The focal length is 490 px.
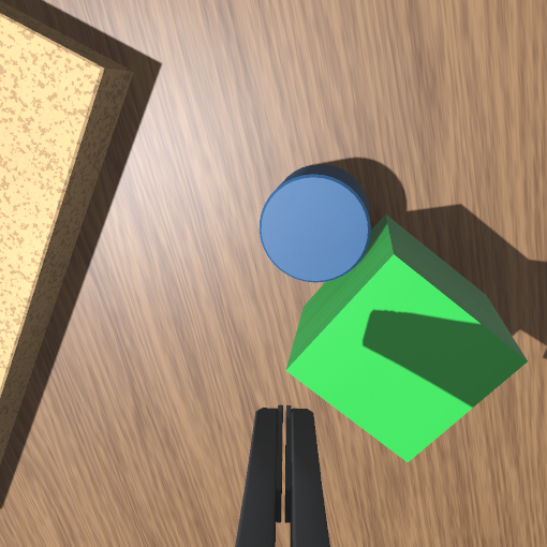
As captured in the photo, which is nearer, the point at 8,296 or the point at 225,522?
the point at 8,296

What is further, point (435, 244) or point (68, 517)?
point (68, 517)

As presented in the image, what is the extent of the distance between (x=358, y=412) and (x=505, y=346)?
47 mm

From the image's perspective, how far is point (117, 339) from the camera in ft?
0.708

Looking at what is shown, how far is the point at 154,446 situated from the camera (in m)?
0.233

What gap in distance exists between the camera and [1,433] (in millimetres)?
233

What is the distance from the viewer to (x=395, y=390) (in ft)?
0.478

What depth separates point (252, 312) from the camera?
20.0 centimetres

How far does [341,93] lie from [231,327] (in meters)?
0.102

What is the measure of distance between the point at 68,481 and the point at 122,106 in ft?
0.618

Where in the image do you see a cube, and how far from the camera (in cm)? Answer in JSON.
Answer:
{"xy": [402, 343], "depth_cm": 14.0}

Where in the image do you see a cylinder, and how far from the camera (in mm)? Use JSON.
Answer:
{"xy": [316, 223], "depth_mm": 156}

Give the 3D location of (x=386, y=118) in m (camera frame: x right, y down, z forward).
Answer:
(0.039, -0.053, 0.166)

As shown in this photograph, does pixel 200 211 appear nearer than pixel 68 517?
Yes

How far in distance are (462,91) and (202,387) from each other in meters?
0.157

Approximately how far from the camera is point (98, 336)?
217 millimetres

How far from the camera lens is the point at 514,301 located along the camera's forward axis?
0.180m

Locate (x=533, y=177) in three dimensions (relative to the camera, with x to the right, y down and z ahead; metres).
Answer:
(0.089, -0.033, 0.164)

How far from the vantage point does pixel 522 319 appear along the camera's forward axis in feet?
0.596
